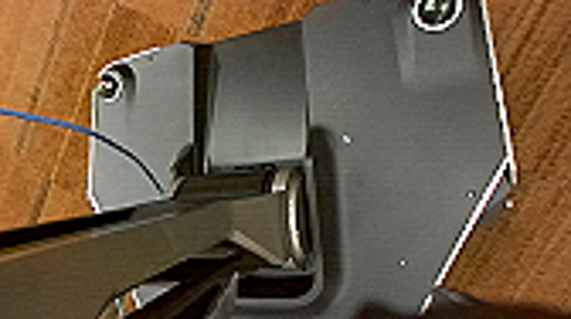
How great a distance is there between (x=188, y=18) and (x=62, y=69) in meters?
0.47

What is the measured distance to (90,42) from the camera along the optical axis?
897 mm

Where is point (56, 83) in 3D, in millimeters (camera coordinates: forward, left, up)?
(949, 708, 237)

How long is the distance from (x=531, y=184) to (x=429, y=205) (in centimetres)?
33.9

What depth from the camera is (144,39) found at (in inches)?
32.66

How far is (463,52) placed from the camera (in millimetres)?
376

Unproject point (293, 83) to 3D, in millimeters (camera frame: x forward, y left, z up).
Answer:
(472, -14, 118)

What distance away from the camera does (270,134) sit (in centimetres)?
47.7

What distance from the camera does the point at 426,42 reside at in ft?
1.28

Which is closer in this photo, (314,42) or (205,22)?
(314,42)

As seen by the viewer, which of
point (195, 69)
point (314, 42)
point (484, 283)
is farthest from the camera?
point (484, 283)

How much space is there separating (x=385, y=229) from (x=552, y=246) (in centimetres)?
41.0

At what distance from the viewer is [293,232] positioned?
33.1cm

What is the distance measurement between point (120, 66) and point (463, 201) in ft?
1.94

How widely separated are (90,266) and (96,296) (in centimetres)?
1.5

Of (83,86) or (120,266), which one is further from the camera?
(83,86)

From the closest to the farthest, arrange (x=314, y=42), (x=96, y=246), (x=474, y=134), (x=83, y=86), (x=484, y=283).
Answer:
(x=96, y=246) → (x=474, y=134) → (x=314, y=42) → (x=484, y=283) → (x=83, y=86)

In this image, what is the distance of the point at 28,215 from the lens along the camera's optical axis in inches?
40.26

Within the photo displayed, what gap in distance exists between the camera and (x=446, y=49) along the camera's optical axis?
382 millimetres

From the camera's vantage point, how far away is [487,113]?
362 millimetres

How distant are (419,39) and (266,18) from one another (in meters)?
0.43

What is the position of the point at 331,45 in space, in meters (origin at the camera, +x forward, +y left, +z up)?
(0.431, -0.065, 0.160)

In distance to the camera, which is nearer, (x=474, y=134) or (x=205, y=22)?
(x=474, y=134)
